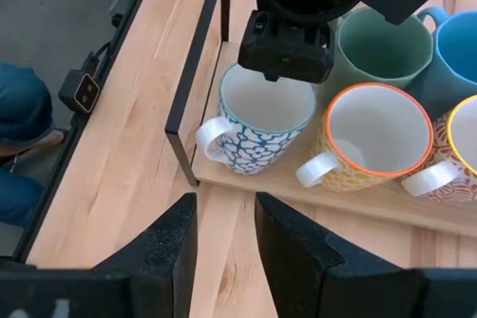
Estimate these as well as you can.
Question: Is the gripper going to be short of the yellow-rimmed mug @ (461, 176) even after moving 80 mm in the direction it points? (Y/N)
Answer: Y

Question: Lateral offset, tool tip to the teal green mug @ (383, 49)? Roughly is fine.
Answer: Right by 188 mm

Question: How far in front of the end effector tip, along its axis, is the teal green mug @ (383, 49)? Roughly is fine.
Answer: 255 mm

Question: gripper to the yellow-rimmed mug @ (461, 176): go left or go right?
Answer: Right

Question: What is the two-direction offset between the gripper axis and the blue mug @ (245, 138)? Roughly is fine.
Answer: Right by 26 mm; down by 24 mm

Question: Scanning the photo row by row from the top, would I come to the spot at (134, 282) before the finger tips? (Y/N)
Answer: N

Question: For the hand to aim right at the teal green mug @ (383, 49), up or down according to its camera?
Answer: Up

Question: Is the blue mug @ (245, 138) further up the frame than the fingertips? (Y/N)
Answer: Y

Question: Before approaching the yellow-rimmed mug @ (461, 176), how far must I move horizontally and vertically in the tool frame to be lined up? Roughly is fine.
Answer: Right by 201 mm; down by 50 mm

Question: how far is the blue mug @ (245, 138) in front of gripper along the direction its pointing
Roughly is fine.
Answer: 149 mm

